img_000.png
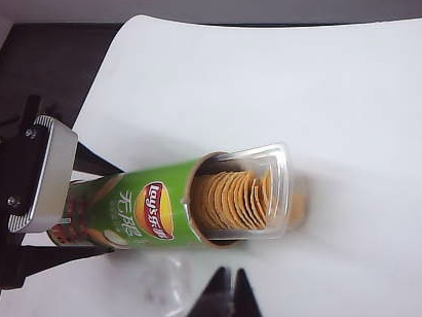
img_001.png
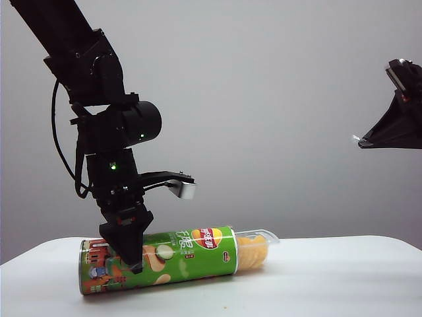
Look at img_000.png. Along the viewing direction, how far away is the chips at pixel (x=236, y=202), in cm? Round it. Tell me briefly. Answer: Close to 29 centimetres.
